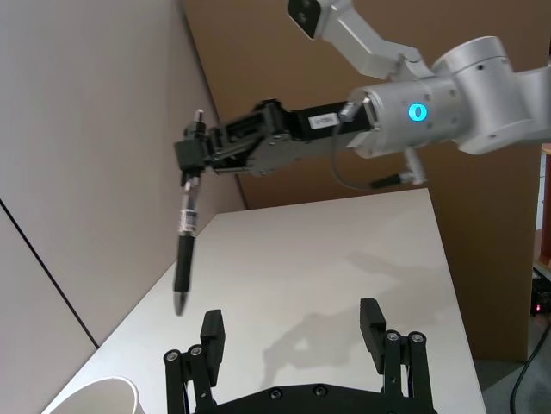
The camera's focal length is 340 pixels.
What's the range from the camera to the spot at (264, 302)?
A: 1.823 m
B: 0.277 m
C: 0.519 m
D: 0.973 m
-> C: 0.519 m
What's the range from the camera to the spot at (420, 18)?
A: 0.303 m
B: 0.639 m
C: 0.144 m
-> B: 0.639 m
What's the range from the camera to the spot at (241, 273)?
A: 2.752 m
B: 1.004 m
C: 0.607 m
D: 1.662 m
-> C: 0.607 m
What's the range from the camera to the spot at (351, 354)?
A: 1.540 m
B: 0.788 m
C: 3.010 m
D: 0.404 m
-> D: 0.404 m
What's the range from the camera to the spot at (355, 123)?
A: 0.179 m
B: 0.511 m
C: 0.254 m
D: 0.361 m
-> C: 0.254 m
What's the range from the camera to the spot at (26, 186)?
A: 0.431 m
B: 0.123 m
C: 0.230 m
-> A: 0.431 m
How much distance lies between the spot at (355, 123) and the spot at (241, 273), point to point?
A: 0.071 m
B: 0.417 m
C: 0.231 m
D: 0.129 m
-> B: 0.417 m
